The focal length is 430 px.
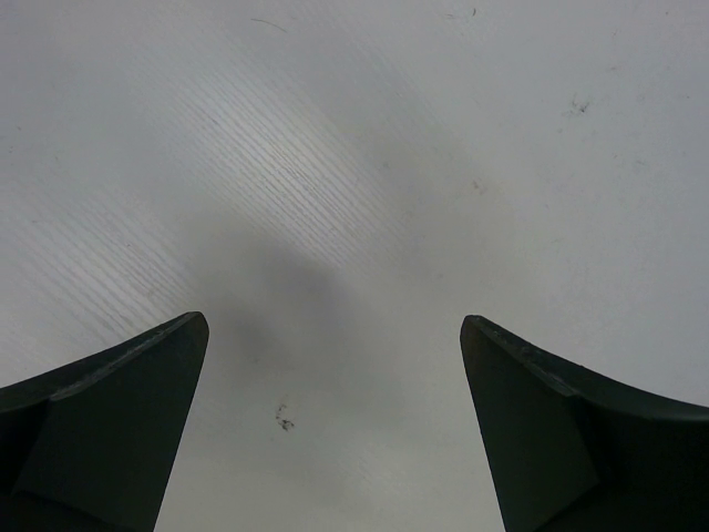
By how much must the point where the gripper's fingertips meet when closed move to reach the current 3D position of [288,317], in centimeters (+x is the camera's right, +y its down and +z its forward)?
(-3.0, 0.8, 9.8)

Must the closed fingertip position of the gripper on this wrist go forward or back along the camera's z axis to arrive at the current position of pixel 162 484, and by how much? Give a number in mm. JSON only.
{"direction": "back", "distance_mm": 33}

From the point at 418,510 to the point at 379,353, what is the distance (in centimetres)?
11.6

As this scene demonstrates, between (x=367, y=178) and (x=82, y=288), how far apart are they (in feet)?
0.530

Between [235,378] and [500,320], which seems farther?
[500,320]

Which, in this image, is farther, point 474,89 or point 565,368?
point 474,89

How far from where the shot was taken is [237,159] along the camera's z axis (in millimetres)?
229

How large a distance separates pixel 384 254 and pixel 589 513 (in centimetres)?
19.1

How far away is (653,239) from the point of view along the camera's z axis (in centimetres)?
30.6

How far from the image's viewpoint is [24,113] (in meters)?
0.203

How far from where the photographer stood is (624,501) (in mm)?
66

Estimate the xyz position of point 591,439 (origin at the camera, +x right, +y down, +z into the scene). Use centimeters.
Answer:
(4.0, 2.8, 7.1)

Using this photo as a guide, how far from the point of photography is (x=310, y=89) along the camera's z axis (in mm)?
234

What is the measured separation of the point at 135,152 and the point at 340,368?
0.531ft

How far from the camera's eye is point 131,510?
99 mm

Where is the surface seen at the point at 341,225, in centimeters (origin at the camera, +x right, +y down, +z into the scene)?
(-0.5, -2.7, 24.8)

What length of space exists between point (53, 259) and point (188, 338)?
129 mm

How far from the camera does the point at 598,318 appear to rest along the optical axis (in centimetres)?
30.3

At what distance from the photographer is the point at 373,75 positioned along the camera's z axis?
0.241 metres

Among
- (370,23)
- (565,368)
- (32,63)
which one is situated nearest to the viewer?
(565,368)

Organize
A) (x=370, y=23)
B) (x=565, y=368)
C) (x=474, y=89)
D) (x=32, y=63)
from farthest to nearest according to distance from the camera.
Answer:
(x=474, y=89)
(x=370, y=23)
(x=32, y=63)
(x=565, y=368)

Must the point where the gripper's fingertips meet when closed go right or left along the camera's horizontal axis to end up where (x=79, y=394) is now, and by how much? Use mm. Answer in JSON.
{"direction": "left", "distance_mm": 45}

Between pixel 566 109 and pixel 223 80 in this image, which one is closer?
pixel 223 80

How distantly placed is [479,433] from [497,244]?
12.8 cm

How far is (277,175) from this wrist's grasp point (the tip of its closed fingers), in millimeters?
116

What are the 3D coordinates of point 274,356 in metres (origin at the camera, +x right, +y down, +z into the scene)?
(-0.043, 0.048, 0.248)

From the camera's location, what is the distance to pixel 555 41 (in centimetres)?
26.6
